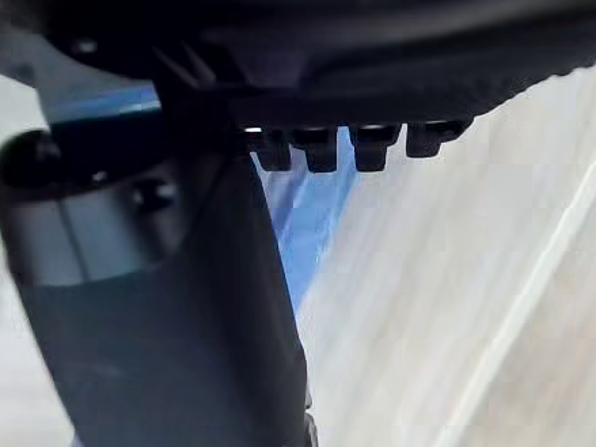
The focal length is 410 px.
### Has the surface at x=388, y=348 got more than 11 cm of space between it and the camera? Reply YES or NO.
YES.

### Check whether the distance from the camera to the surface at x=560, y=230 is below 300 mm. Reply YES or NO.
YES.

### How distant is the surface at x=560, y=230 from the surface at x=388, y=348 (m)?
0.099 m.

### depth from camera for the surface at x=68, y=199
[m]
0.048 m.

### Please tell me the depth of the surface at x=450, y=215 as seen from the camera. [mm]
201 mm.

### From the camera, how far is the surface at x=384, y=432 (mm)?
203 mm.

